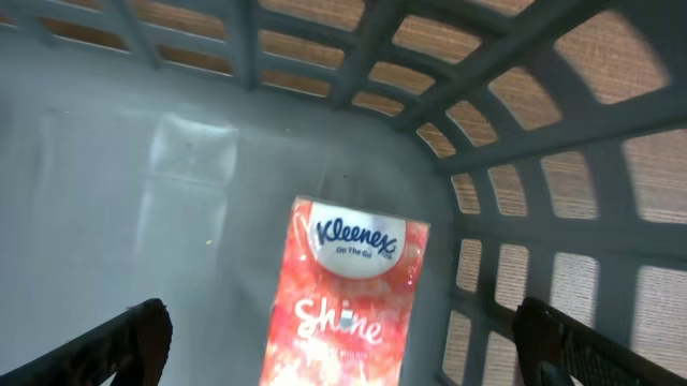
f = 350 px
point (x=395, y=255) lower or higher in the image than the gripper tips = higher
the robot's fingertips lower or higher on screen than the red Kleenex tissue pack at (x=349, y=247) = lower
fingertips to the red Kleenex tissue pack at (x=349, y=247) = 3 cm
